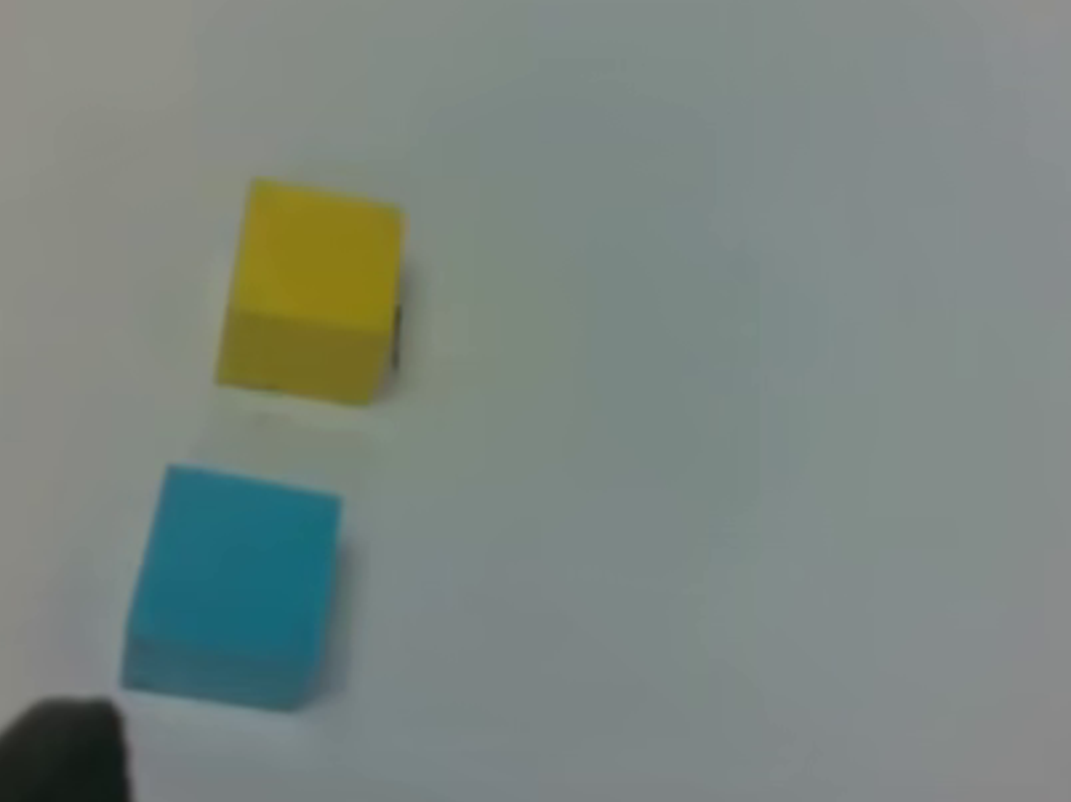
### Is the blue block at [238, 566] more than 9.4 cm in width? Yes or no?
no

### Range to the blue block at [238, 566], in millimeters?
~353 mm

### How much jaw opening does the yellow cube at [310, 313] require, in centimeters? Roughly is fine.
~4 cm

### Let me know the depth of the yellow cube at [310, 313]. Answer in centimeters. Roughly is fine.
~39 cm

